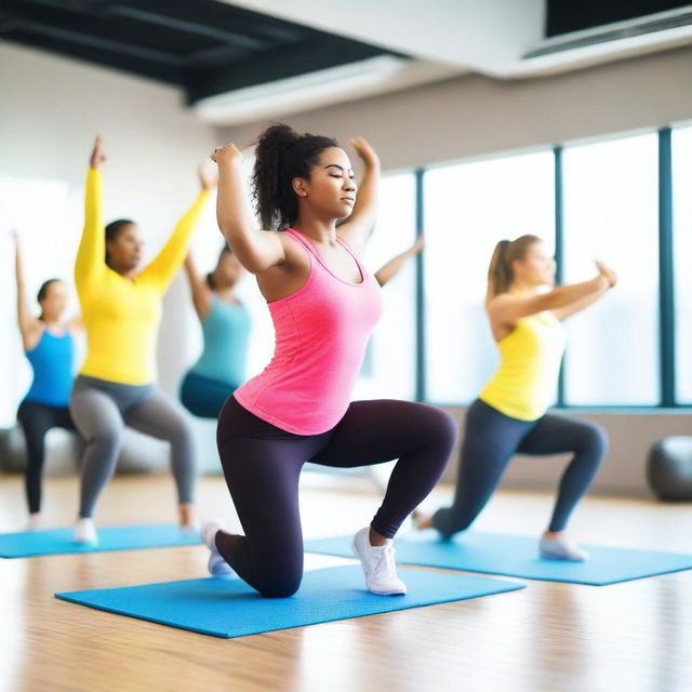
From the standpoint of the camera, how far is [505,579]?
3291 mm

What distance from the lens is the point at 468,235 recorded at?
7.26 m

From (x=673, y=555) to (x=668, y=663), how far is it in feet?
5.37

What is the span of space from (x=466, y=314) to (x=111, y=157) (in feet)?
9.21

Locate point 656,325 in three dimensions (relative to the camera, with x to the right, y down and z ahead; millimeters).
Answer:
(1821, -117, 6301)

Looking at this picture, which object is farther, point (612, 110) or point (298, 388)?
point (612, 110)

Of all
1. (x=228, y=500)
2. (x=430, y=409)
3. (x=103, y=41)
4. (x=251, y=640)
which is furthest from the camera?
(x=103, y=41)

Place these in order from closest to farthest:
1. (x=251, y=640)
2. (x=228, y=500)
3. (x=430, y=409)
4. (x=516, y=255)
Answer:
(x=251, y=640) → (x=430, y=409) → (x=516, y=255) → (x=228, y=500)

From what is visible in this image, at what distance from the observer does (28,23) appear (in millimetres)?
6984

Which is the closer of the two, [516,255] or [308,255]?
[308,255]

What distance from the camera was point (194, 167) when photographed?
27.1 feet

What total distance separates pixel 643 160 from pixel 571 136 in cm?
46

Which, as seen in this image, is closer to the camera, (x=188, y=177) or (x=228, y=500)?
(x=228, y=500)

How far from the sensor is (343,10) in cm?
554

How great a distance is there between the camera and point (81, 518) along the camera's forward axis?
4.10 meters

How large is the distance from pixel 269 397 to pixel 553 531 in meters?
1.36

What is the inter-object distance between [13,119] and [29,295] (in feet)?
3.97

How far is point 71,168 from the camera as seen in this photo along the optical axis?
762 centimetres

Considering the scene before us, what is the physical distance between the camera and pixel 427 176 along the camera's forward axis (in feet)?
24.2

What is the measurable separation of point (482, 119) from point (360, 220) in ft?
13.4

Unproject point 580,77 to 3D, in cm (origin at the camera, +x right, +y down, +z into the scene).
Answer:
(140, -161, 644)

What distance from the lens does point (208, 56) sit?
7.67 metres

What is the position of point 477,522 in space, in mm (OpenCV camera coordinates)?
(601, 808, 4918)
